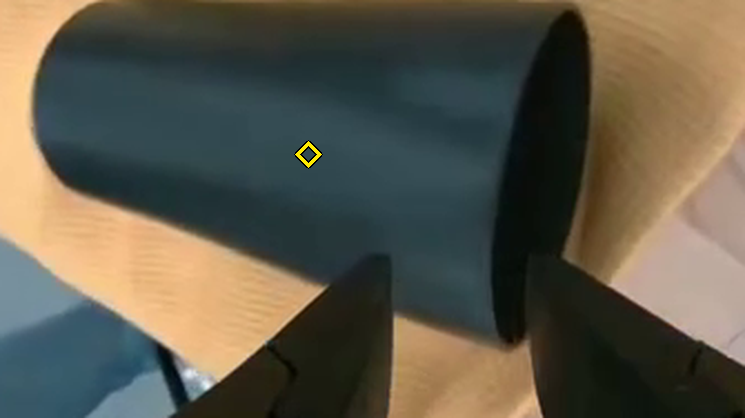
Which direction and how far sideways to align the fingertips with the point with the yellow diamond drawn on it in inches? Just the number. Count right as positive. -1.2
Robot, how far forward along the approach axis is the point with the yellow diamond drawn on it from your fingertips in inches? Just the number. 1.6
